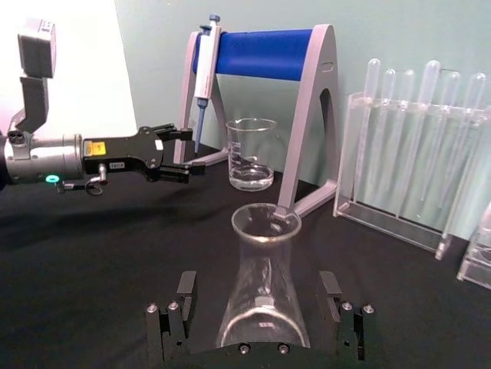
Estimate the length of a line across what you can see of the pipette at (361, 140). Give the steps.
Physical size ~ 21.7 cm
Edge pixels: (353, 198), (375, 58)
Apparent size = sqrt((375 - 353)**2 + (198 - 58)**2) = 142 px
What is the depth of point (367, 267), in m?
0.372
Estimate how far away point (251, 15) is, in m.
0.576
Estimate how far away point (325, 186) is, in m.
0.541
